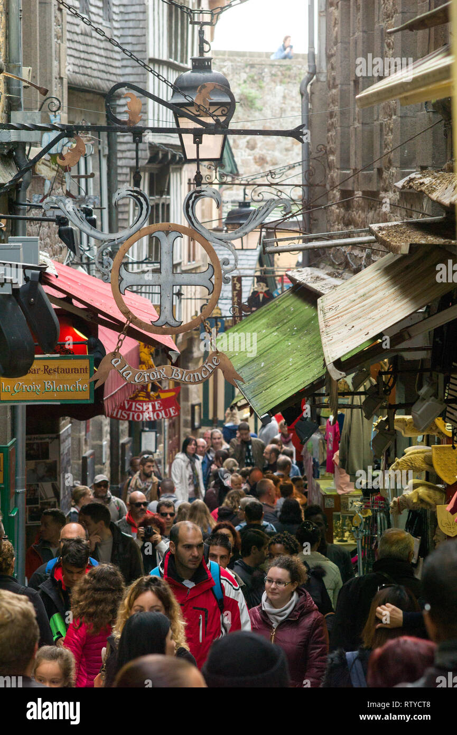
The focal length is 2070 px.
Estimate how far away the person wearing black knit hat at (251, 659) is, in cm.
641.0
